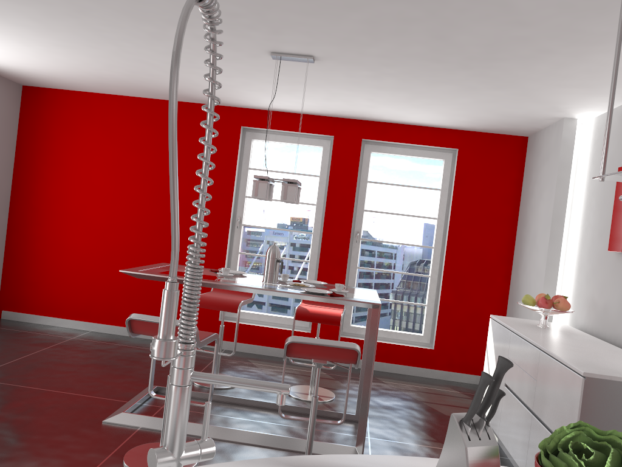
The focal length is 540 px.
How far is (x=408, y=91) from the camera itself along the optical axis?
14.3 feet

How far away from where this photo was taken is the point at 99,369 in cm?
460

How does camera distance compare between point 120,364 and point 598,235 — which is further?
point 120,364

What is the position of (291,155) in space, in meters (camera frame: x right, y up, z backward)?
(-0.21, 0.85, -5.86)

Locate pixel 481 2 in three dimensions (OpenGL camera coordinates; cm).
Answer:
(83, 112, -260)

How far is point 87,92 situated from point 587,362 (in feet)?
17.8

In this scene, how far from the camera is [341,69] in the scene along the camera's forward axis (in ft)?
13.0

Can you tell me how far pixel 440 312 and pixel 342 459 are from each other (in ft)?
14.8

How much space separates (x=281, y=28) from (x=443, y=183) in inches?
118

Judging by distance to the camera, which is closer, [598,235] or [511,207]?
[598,235]

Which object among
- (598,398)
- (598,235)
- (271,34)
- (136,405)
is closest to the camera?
(598,398)

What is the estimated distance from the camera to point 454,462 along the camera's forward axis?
3.81 ft

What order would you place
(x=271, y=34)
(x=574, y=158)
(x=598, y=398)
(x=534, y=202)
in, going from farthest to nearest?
1. (x=534, y=202)
2. (x=574, y=158)
3. (x=271, y=34)
4. (x=598, y=398)

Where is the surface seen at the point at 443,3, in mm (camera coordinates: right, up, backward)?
(657, 1137, -2665)

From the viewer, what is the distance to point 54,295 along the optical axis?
596 centimetres

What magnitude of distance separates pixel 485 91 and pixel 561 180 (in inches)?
44.9

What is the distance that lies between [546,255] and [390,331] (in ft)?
6.08

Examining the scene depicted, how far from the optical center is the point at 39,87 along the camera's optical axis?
19.5ft

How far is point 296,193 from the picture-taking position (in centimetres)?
367

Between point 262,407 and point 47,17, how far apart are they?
3144 millimetres

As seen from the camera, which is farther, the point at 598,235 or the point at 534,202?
the point at 534,202

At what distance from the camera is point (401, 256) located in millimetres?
5773

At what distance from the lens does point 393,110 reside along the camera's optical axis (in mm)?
5073
